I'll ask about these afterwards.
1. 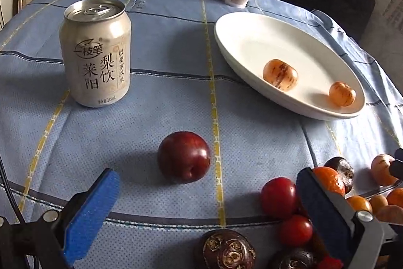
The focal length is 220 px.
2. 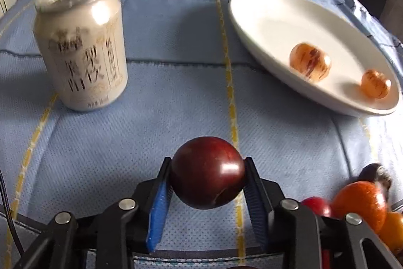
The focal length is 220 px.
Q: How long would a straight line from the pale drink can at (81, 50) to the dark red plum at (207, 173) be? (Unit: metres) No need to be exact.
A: about 0.10 meters
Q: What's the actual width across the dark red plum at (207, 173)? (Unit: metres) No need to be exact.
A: about 0.04 meters
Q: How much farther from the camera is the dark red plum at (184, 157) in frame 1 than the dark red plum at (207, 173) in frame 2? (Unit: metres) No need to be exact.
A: 0.05 meters
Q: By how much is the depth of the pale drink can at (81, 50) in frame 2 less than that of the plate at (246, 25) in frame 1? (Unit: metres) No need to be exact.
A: 0.25 meters
